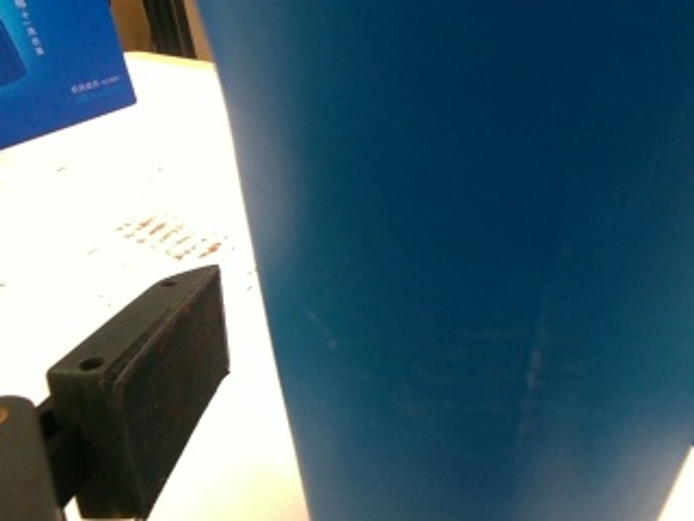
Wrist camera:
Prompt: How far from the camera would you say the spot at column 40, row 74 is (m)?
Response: ~0.408 m

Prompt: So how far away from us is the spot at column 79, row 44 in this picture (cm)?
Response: ~42.6 cm

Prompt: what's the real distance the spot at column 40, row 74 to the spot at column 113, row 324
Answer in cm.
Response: ~43.0 cm

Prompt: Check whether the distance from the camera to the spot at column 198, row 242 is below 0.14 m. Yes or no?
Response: No

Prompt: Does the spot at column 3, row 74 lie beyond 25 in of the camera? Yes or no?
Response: No

